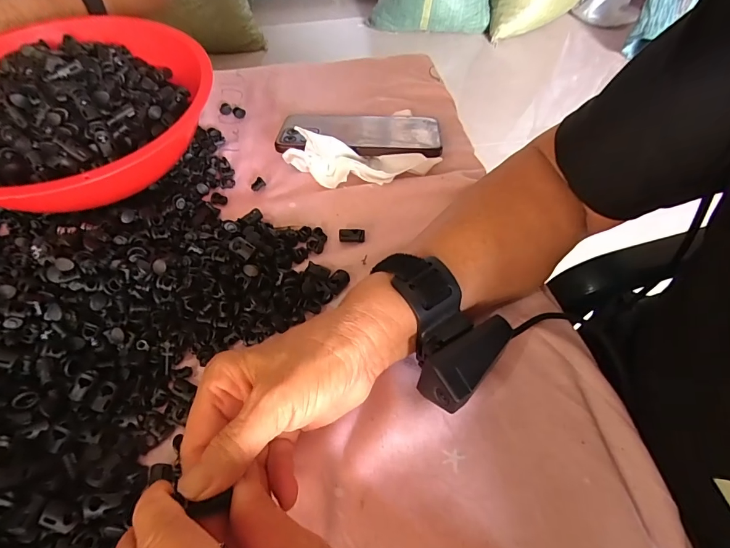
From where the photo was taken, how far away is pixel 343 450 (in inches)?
9.79

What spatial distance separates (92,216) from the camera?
319 mm

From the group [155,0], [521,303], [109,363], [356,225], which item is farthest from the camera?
[155,0]

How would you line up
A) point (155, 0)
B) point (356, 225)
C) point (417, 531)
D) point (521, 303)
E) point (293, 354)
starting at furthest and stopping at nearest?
1. point (155, 0)
2. point (356, 225)
3. point (521, 303)
4. point (417, 531)
5. point (293, 354)

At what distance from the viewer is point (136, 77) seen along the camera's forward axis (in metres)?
0.34

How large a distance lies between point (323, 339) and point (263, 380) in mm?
38

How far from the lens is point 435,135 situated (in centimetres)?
40.1

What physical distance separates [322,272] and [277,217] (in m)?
0.08

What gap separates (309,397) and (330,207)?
0.20 meters

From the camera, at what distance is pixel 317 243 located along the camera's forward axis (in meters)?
0.33

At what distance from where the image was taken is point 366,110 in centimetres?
44.7

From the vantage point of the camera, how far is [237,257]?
0.961ft

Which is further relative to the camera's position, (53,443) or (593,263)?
(593,263)

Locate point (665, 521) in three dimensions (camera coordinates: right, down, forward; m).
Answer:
(0.182, 0.151, 0.237)

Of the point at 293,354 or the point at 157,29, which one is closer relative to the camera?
the point at 293,354

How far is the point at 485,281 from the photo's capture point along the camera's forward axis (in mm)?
264

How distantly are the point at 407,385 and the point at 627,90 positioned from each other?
23.5 cm

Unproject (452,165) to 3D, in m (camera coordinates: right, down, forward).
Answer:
(0.087, -0.108, 0.391)

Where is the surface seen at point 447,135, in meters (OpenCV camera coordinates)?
(0.085, -0.142, 0.405)

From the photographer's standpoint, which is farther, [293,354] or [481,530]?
[481,530]

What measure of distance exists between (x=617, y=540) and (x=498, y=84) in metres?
1.66

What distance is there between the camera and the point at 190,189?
0.36 metres

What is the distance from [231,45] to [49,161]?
1372 millimetres
